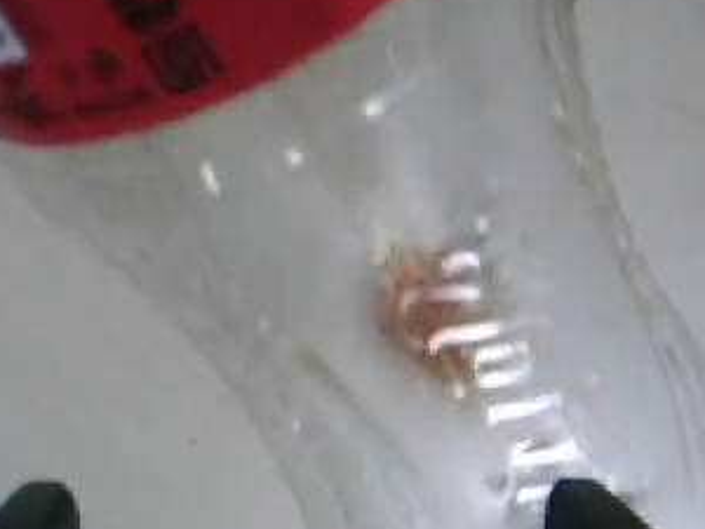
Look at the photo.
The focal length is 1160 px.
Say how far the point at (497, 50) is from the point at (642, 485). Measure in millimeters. About 115 mm.
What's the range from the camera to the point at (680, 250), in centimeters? About 21.0 cm.
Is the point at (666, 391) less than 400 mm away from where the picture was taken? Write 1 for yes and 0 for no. 1
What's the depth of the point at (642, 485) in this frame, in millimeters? About 247 mm.
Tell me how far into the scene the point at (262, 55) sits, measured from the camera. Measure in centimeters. About 9.1 cm.
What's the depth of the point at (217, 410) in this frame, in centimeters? About 19.7 cm.
